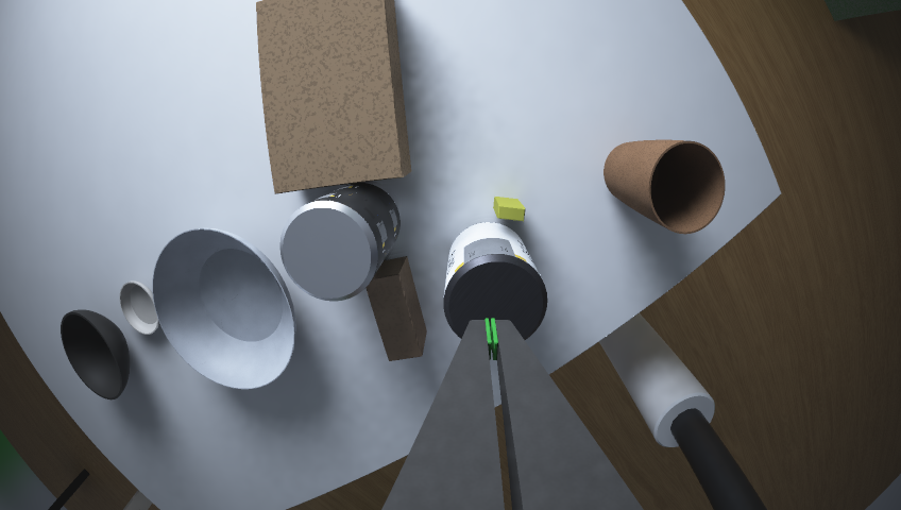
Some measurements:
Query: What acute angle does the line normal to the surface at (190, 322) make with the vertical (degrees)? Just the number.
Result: 50
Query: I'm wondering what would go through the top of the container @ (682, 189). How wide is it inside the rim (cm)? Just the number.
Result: 6.4
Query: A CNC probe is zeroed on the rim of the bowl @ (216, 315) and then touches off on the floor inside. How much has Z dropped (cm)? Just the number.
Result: 4.8
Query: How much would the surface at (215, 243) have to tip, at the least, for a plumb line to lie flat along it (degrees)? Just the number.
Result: 45
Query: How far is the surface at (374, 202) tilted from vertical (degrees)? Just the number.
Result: 0
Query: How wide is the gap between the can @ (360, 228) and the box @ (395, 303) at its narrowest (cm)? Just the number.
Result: 0.5
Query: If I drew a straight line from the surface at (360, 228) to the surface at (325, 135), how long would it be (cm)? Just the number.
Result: 9.5
